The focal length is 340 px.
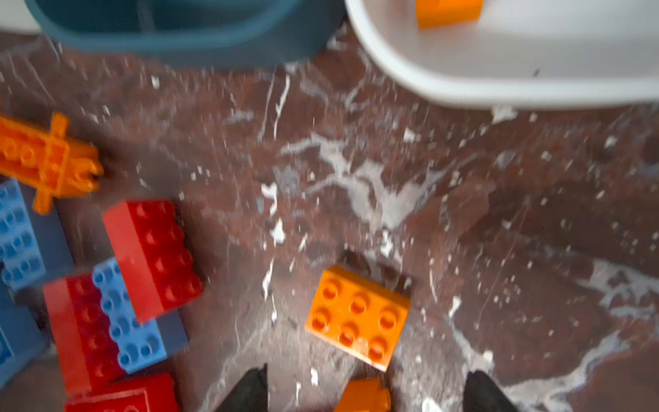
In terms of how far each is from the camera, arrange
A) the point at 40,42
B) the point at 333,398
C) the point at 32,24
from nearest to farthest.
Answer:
the point at 333,398 → the point at 32,24 → the point at 40,42

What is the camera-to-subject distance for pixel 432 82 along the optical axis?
4.56 inches

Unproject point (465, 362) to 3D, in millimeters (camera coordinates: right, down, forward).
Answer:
(74, 78, 180)

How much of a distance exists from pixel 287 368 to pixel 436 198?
0.130 metres

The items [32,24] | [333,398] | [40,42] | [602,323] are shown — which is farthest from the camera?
[40,42]

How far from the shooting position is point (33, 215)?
0.821ft

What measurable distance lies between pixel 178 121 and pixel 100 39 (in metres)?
0.074

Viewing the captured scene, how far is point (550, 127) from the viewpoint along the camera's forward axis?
0.531 feet

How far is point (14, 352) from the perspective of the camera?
24.7 cm

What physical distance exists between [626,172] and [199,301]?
25.0 centimetres

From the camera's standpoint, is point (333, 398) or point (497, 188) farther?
point (333, 398)

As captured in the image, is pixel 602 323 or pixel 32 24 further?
pixel 32 24

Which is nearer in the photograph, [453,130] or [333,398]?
[453,130]

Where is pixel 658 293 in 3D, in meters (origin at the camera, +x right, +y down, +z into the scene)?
(0.158, 0.039, 0.150)

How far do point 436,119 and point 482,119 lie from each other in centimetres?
2.4

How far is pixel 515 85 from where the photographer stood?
0.108 m

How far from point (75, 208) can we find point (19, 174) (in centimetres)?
3.6

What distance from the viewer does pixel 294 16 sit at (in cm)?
14.0

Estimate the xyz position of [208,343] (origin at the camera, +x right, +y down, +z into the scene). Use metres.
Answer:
(-0.075, 0.081, 0.228)

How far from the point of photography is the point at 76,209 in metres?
0.260

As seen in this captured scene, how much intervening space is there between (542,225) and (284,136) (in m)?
0.150

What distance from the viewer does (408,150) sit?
0.185m

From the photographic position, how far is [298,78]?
8.01 inches
